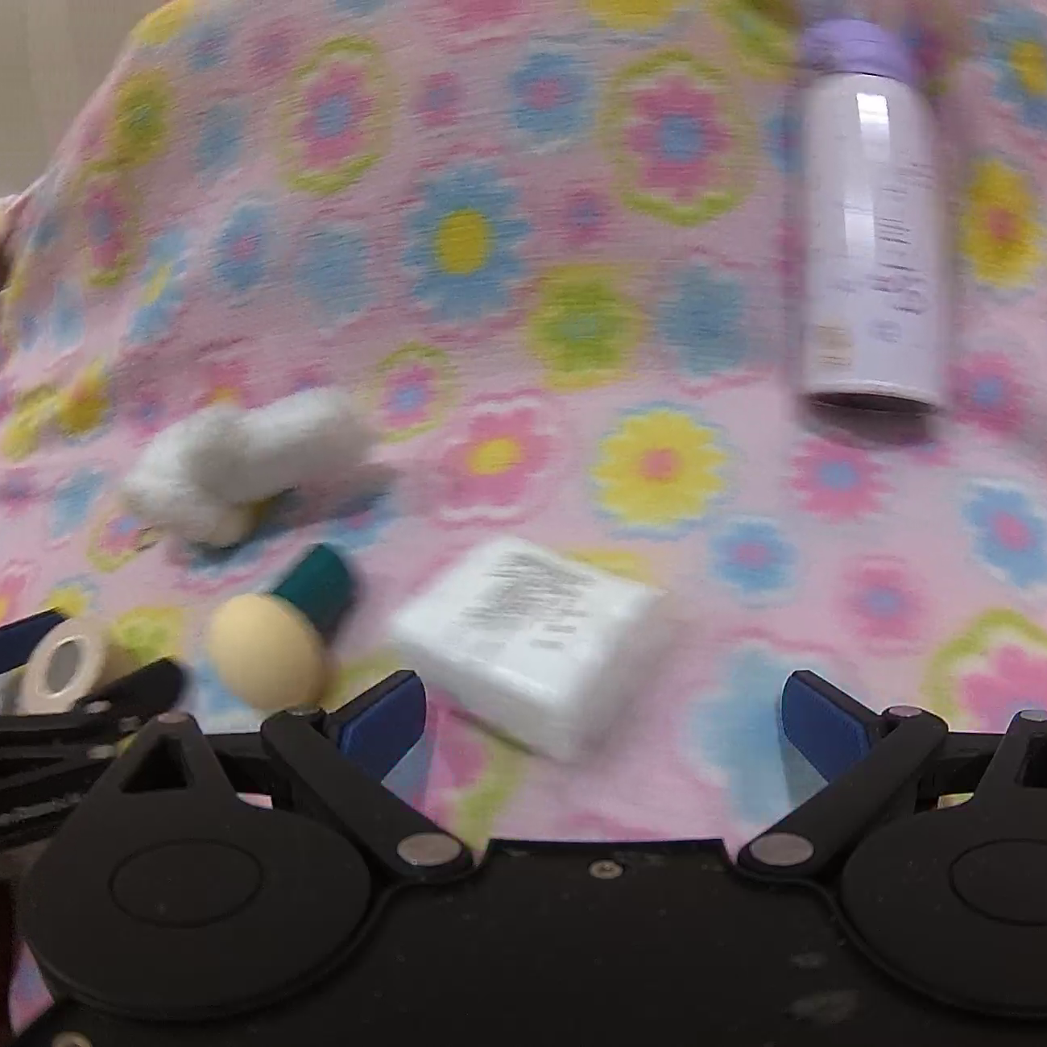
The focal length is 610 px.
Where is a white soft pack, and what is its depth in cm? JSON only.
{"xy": [537, 641], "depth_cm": 14.3}
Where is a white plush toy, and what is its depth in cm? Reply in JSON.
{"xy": [197, 482], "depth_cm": 19.0}
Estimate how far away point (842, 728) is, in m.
0.10
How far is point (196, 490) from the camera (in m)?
0.19
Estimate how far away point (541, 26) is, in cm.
19.8
